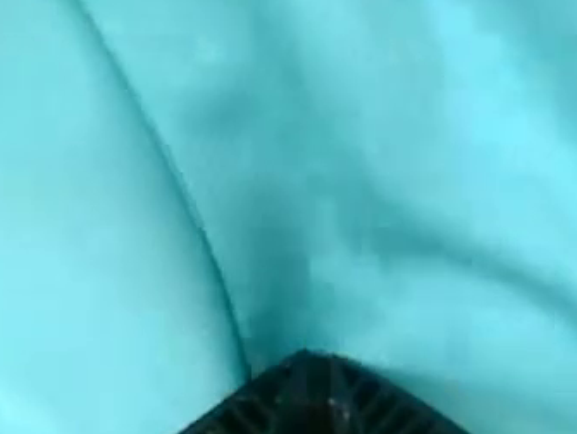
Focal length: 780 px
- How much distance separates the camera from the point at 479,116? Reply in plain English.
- 11.4cm or so.
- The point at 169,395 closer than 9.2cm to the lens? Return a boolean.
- false
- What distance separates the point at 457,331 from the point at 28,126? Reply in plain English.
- They're about 7.1cm apart.
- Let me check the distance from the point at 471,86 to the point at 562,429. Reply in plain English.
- Estimated: 5.9cm.
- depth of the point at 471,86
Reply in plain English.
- It's 11.2cm away.
